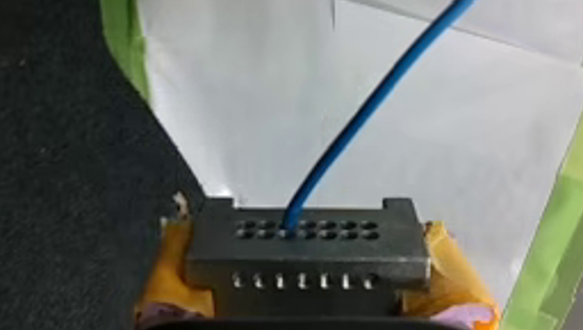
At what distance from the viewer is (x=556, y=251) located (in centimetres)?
51.5

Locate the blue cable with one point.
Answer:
[424,42]

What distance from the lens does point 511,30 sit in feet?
1.48

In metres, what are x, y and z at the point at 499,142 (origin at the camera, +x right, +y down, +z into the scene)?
(0.152, -0.017, 0.498)

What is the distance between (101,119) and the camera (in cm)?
63.0

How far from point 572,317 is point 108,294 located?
384mm

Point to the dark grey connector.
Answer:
[308,251]

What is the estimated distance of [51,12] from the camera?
1.885 feet

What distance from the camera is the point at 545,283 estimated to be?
20.99 inches

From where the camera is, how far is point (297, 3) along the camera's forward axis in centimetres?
52.6

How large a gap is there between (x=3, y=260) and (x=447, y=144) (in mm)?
355

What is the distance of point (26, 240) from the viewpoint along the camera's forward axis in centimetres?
55.4

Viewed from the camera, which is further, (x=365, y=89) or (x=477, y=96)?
(x=365, y=89)

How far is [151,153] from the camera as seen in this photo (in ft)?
2.18

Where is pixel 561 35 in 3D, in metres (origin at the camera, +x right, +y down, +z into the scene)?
(0.173, -0.083, 0.437)

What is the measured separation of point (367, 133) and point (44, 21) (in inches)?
11.15

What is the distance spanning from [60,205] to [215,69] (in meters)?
0.18

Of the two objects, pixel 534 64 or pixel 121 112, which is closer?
pixel 534 64
